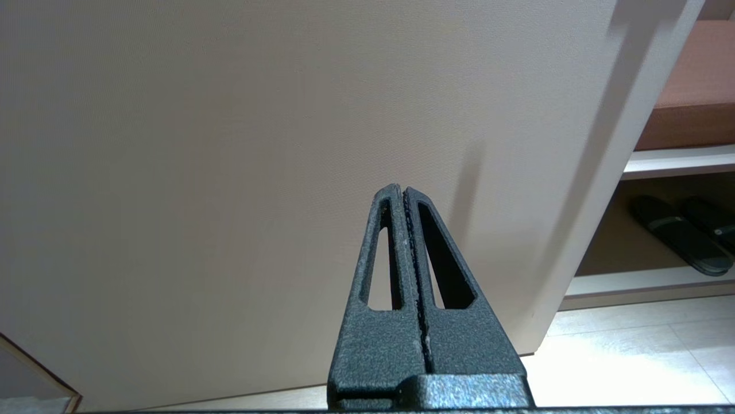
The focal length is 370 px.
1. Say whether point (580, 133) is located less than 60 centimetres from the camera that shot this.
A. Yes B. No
A.
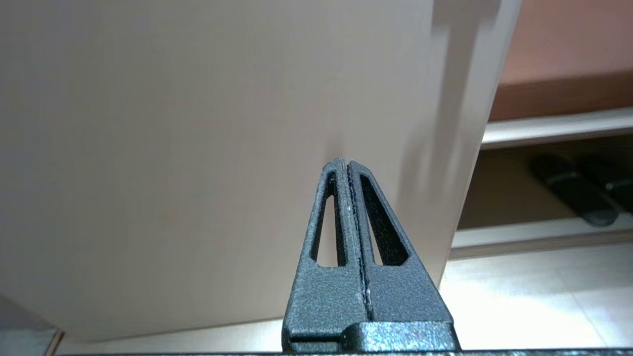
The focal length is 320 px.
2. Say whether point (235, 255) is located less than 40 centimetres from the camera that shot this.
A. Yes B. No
B.
